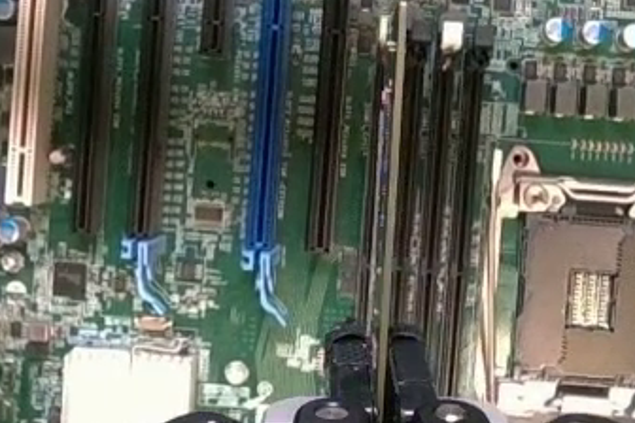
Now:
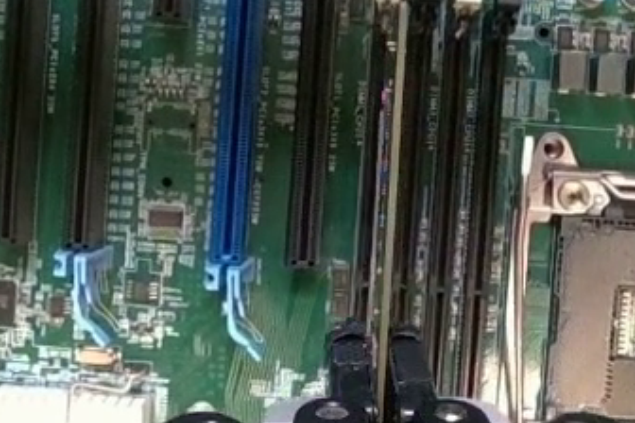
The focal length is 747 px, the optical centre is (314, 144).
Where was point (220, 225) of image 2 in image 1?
[253, 219]
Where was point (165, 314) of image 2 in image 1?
[207, 290]
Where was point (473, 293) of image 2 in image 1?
[456, 274]
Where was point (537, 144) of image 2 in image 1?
[507, 155]
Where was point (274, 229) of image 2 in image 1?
[297, 222]
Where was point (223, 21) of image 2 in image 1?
[256, 55]
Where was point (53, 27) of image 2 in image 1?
[118, 58]
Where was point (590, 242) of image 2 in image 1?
[549, 234]
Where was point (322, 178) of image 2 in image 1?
[335, 181]
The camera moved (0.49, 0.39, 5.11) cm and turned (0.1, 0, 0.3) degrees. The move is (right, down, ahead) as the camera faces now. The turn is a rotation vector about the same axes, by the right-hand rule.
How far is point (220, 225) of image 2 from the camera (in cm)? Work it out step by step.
Same point in image 1: (253, 219)
Lens distortion: small
With the camera's turn undone = (253, 219) rotated by (-0.1, 0, -0.3) degrees = (253, 221)
Disparity in x = 253 - 220 = 33 px
Pixels from centre = 253 - 314 = -61 px
Depth = (focal length * move right - pixels from centre * move ahead) / disparity = (747 * 0.49 - (-61) * 5.11) / 33 = (366.03 - (-311.71)) / 33 = 677.74 / 33 = 20.5 cm
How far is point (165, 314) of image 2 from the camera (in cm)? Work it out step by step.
Same point in image 1: (207, 290)
Lens distortion: small
With the camera's turn undone = (207, 290) rotated by (-0.1, 0, -0.3) degrees = (208, 292)
Disparity in x = 208 - 165 = 43 px
Pixels from centre = 208 - 314 = -106 px
Depth = (focal length * move right - pixels from centre * move ahead) / disparity = (747 * 0.49 - (-106) * 5.11) / 43 = (366.03 - (-541.66)) / 43 = 907.69 / 43 = 21.1 cm
